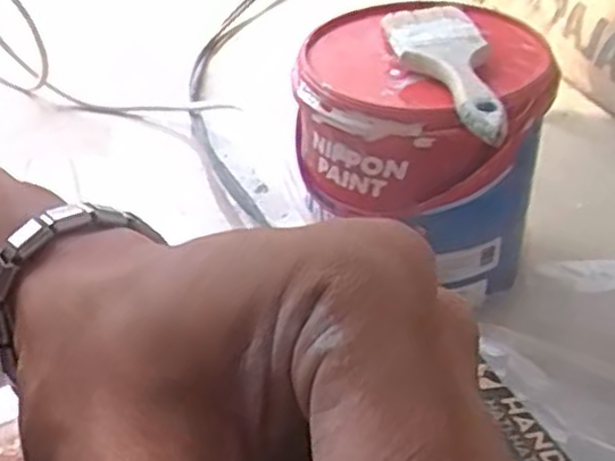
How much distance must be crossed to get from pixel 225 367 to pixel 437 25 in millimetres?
505

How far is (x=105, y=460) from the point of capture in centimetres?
12.3

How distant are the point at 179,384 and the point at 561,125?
0.82 meters

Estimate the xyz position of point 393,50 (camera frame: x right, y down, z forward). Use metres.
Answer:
(0.062, -0.130, 0.564)

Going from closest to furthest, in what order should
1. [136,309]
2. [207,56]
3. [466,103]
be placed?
[136,309] → [466,103] → [207,56]

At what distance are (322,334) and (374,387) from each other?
12mm

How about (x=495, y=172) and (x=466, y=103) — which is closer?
(x=466, y=103)

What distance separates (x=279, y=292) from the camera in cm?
12.6

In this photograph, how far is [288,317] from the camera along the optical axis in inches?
4.86

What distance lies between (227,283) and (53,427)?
0.134ft

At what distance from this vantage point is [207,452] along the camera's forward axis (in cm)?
12.5

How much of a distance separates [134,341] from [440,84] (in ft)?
1.39

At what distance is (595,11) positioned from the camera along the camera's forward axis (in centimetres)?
88.1

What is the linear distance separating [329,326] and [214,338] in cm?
2.2

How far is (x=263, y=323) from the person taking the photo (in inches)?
4.97

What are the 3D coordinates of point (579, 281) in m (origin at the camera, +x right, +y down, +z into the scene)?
(0.200, 0.038, 0.582)

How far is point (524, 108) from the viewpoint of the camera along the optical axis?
0.52m

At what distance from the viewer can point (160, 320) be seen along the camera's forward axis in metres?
0.14

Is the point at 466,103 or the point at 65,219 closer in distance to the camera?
the point at 65,219

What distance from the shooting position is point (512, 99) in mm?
509

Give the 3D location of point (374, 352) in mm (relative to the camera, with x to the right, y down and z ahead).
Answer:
(10, 18, 114)

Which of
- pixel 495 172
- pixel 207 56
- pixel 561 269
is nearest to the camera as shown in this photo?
pixel 495 172

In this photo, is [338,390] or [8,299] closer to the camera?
[338,390]
